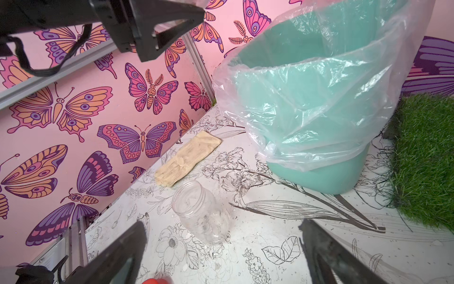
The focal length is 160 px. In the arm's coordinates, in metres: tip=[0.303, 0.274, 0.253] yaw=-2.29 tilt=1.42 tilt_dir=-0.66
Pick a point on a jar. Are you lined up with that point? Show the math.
Jar: pixel (202, 214)
Spot straight below the gripper: below the picture
Error right in the picture ≈ -0.097 m
Error up in the picture ≈ 0.104 m
Picture right, in the arm's axes = (cos(yaw), sin(yaw)) = (cos(-2.29), sin(-2.29)) = (-0.659, -0.752)
Picture up, in the arm's axes = (-sin(yaw), cos(yaw)) = (0.752, -0.659)
Move = error right * picture right + error up * picture up = -0.097 * (-0.659, -0.752) + 0.104 * (0.752, -0.659) = (0.142, 0.004) m
New position = tip + move = (0.303, 0.274) + (0.142, 0.004) = (0.445, 0.278) m
Distance to move = sqrt(0.142^2 + 0.004^2) = 0.142 m
Lined up (within 0.02 m)? 0.142 >= 0.02, so no
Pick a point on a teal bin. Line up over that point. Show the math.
Teal bin: pixel (309, 84)
Spot straight below the gripper: below the picture
Error right in the picture ≈ 0.101 m
Error up in the picture ≈ 0.124 m
Picture right, in the arm's axes = (cos(yaw), sin(yaw)) = (cos(-2.29), sin(-2.29)) = (-0.659, -0.752)
Picture up, in the arm's axes = (-sin(yaw), cos(yaw)) = (0.752, -0.659)
Move = error right * picture right + error up * picture up = 0.101 * (-0.659, -0.752) + 0.124 * (0.752, -0.659) = (0.027, -0.158) m
New position = tip + move = (0.303, 0.274) + (0.027, -0.158) = (0.330, 0.116) m
Distance to move = sqrt(0.027^2 + (-0.158)^2) = 0.160 m
Lined up before the move (within 0.02 m)? 0.160 >= 0.02, so no
